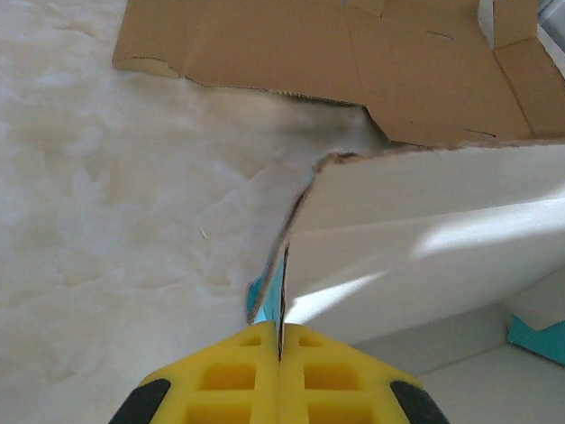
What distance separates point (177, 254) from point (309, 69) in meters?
0.20

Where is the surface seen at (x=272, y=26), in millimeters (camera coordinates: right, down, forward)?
(-9, -169, 322)

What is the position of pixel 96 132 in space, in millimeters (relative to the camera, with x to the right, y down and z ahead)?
(-120, -51, 226)

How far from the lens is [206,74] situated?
27.1 centimetres

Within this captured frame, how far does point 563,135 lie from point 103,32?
43.1 centimetres

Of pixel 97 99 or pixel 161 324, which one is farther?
pixel 97 99

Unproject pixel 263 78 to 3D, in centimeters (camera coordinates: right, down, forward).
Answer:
(-1.5, -10.8, 28.7)

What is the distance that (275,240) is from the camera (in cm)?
22.6

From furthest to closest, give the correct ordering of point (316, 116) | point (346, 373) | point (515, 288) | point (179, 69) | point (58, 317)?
1. point (316, 116)
2. point (179, 69)
3. point (515, 288)
4. point (58, 317)
5. point (346, 373)

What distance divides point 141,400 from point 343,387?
3.9 centimetres

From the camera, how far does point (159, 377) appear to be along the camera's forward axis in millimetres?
64

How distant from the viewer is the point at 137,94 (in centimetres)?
24.9

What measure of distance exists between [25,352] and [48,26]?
8.96 inches

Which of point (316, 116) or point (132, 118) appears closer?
point (132, 118)

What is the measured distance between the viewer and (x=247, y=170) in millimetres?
245

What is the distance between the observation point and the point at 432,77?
362 millimetres

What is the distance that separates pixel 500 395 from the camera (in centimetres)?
21.0

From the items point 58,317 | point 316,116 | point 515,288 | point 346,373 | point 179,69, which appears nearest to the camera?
point 346,373

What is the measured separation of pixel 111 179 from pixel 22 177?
0.05m

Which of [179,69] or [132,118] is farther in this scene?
[179,69]

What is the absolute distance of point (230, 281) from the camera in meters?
0.20

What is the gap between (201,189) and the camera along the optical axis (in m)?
0.23

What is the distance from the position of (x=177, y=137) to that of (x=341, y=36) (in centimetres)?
20.5
